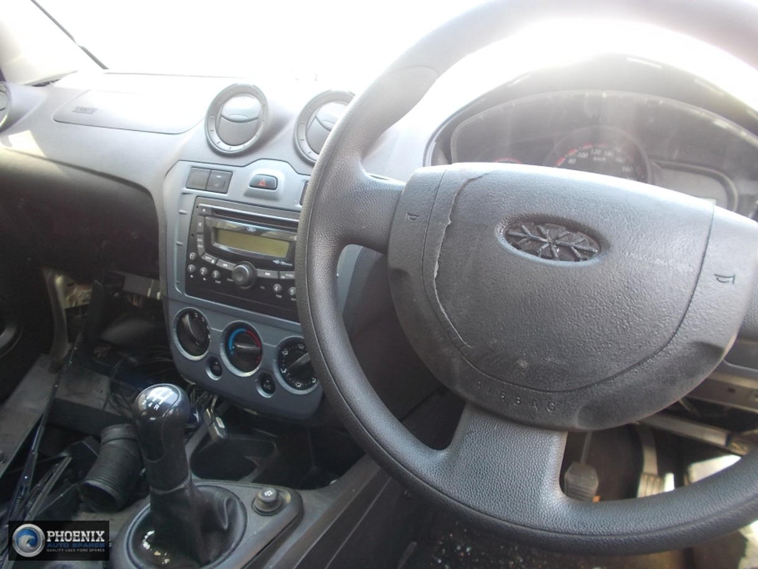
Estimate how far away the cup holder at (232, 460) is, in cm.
70.8
